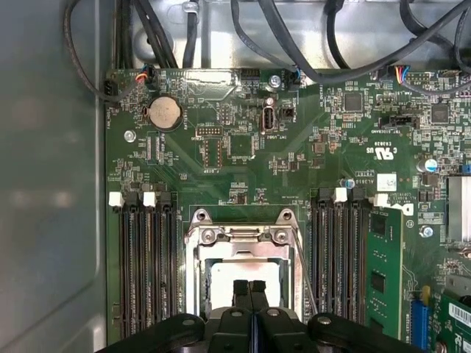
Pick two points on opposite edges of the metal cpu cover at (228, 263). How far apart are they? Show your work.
Actual span ~ 7.5 cm
Edges: (186, 263), (301, 263)
Span in pixels = 301 - 186 = 115 px
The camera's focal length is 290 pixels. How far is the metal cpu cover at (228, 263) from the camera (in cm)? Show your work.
Depth = focal length * actual span / span in pixels = 290 * 7.5 / 115 = 18.9 cm
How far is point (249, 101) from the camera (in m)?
0.191
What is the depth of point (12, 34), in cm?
11.1
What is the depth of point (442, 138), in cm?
19.2
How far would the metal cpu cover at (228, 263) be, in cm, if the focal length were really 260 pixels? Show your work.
Depth = focal length * actual span / span in pixels = 260 * 7.5 / 115 = 17.0 cm
